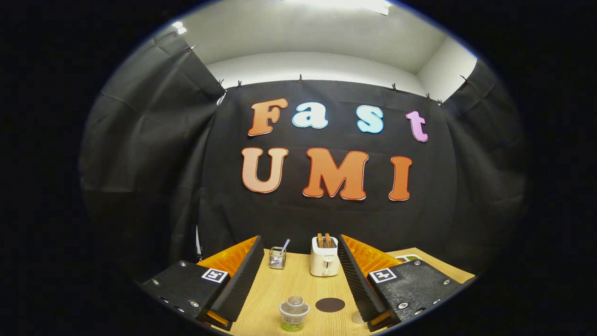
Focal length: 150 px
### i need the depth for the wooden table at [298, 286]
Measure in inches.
About 15.0 in.

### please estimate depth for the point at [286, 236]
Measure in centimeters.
It's about 77.2 cm away.

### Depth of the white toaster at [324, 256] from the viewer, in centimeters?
Looks like 47.6 cm.

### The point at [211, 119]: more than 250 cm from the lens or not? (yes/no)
no

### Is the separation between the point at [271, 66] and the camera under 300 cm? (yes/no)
yes

